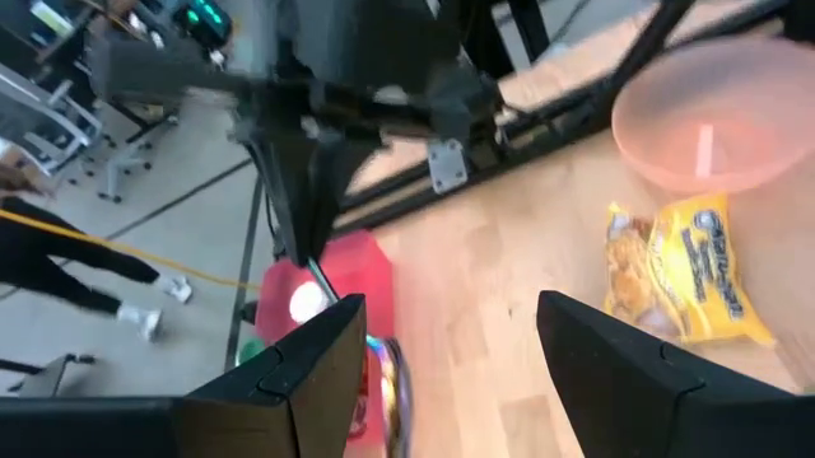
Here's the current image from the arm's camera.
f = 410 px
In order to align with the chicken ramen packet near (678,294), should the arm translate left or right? Easy: right.
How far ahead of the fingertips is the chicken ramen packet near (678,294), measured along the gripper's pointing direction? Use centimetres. 20.5 centimetres from the fingertips.
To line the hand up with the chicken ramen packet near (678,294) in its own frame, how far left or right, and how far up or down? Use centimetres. Move 21.0 centimetres to the right and 10.8 centimetres down.
